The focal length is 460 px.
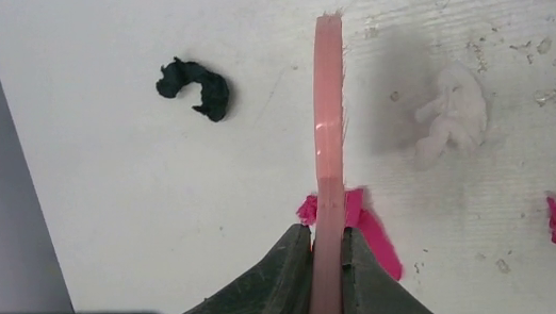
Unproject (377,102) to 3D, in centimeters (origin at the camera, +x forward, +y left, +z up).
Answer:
(32.4, -7.2, 3.9)

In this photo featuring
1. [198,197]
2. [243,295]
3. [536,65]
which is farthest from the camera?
[198,197]

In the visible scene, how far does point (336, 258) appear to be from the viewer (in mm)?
115

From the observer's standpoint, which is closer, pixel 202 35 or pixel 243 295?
pixel 243 295

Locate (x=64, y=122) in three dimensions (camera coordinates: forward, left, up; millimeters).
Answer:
(450, 191, 30)

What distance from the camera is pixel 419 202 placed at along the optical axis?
32.7cm

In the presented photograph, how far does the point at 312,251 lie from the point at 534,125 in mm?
235

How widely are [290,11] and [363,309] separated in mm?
292

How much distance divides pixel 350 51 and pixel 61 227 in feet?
1.118

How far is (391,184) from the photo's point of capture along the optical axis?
1.091ft

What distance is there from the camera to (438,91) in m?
0.305

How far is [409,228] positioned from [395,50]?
0.129m

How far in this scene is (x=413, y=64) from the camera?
30.8 cm

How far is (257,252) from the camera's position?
395 mm

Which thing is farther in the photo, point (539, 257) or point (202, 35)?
point (202, 35)

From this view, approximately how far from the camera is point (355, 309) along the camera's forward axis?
0.077 meters

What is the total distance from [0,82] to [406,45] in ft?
1.339

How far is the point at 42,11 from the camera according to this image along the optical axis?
0.430 meters

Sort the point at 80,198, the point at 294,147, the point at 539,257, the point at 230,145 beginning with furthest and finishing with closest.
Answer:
the point at 80,198 → the point at 230,145 → the point at 294,147 → the point at 539,257

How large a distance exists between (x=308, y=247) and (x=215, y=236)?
303 millimetres

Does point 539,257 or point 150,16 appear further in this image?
point 150,16

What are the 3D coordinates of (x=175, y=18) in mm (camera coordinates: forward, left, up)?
(378, 77, 107)

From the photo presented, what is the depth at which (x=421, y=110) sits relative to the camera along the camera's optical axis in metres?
0.312
